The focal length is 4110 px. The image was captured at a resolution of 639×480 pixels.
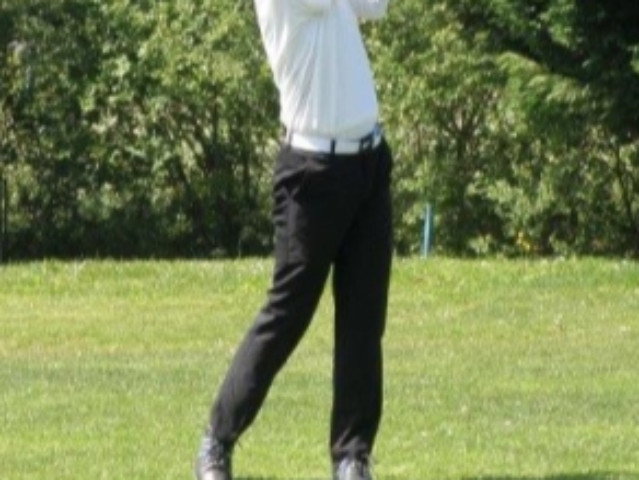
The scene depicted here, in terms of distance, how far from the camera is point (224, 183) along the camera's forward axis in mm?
53495

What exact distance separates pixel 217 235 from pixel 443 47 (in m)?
6.50

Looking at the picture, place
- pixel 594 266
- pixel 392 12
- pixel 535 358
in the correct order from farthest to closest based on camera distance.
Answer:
pixel 392 12 > pixel 594 266 > pixel 535 358

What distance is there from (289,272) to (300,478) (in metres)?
1.29

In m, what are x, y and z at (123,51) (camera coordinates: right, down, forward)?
(-2.52, -2.42, 52.82)

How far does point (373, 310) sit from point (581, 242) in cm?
3325

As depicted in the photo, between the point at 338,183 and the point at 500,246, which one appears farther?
the point at 500,246

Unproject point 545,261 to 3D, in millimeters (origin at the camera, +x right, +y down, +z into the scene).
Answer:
(2229, 215, 40459)

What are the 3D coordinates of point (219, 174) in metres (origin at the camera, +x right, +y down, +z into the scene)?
(-1.30, -0.86, 53.59)

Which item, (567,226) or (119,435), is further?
(567,226)

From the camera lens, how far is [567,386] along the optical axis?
22931 mm

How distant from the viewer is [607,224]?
48.7m

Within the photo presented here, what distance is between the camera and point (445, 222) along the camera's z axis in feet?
166

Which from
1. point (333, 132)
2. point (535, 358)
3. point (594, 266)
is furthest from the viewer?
point (594, 266)

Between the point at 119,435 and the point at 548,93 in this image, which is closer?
the point at 119,435

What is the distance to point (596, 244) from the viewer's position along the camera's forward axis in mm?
48631

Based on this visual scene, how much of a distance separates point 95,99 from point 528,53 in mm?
9785

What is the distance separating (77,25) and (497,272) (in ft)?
50.0

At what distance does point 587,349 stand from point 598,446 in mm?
10717

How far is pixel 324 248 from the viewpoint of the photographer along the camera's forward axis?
1542 cm

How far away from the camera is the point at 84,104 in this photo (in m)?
52.3

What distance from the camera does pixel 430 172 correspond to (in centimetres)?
5007

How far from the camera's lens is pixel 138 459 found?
17592 mm
